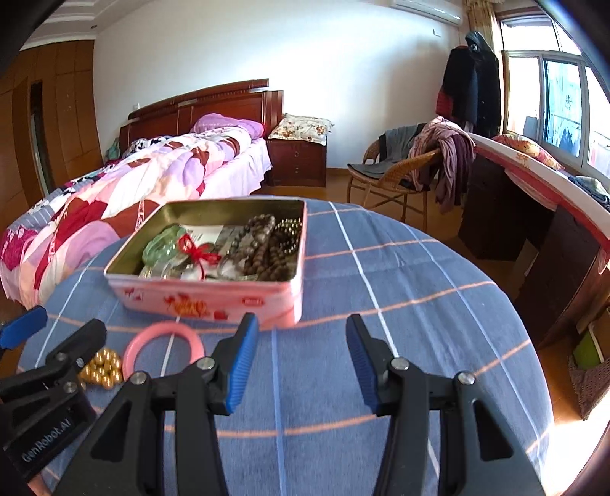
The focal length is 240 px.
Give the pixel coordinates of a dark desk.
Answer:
[534,213]

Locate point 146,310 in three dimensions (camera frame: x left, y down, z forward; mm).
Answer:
(149, 50, 192)

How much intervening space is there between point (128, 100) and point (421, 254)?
11.183 ft

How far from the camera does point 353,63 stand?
1.618 m

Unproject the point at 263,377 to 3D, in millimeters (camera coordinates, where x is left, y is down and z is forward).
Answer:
(24, 83, 150)

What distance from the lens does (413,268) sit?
0.755 ft

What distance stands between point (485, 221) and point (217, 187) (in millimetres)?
1530

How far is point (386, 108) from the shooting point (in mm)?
1859

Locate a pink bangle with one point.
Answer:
[162, 329]

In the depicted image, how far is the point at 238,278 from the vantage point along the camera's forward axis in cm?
22.7

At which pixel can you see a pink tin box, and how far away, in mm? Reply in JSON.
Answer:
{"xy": [205, 301], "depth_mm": 175}

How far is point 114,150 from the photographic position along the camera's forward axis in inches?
78.61

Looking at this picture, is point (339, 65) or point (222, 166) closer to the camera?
point (222, 166)

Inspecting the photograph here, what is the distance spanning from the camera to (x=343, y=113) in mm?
1954

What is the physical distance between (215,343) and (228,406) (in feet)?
0.397

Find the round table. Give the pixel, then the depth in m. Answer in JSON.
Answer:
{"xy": [438, 305], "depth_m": 0.188}

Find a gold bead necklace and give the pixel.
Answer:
(100, 368)

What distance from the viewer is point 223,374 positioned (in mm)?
71

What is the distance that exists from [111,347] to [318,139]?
1.999 meters

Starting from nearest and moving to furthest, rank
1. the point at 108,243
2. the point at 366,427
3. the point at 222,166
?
the point at 366,427 → the point at 108,243 → the point at 222,166

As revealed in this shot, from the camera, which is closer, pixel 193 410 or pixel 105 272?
pixel 193 410

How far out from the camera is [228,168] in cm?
118.4
